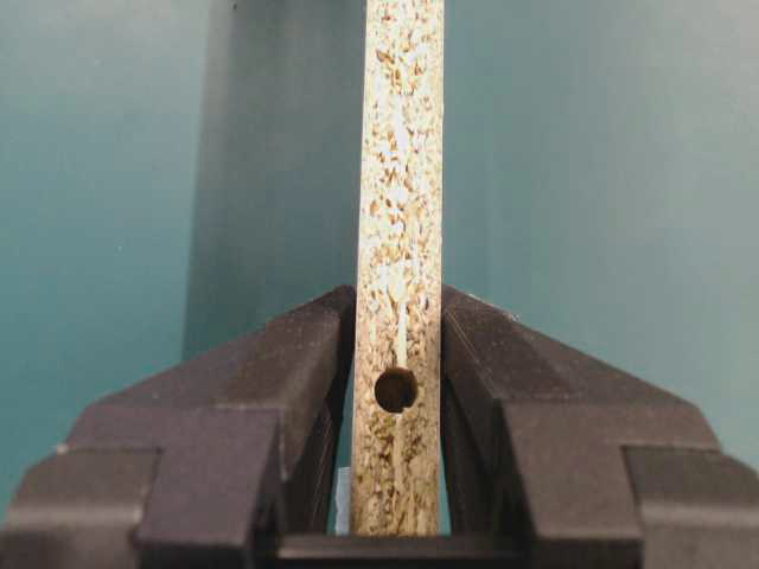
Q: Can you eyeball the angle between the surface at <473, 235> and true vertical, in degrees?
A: approximately 90°
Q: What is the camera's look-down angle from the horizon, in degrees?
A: approximately 78°
